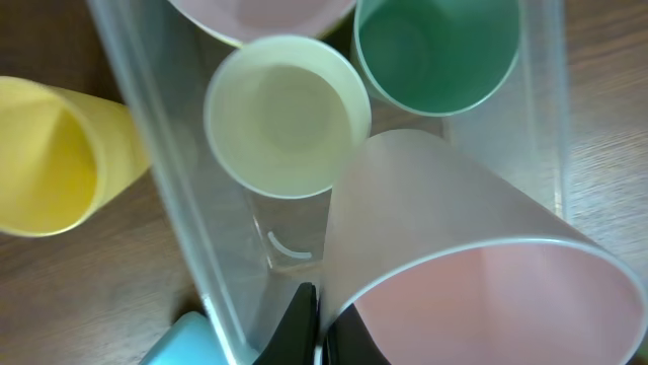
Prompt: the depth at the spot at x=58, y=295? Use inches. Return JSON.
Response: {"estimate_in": 10}

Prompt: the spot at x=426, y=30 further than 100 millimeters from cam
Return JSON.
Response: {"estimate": true}

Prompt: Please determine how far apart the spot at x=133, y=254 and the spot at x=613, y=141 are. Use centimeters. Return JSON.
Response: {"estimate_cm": 39}

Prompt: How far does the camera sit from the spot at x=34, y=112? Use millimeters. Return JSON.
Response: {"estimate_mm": 170}

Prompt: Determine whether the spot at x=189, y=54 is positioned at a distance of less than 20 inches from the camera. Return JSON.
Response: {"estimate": true}

